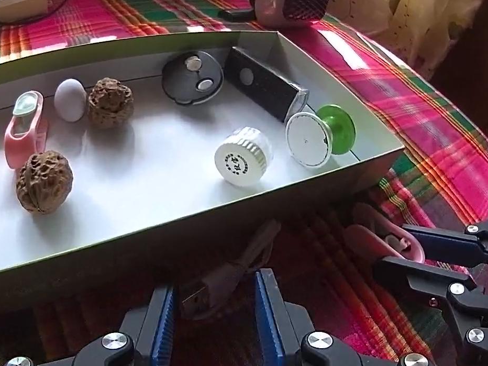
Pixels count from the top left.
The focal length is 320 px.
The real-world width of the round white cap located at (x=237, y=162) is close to 31 mm.
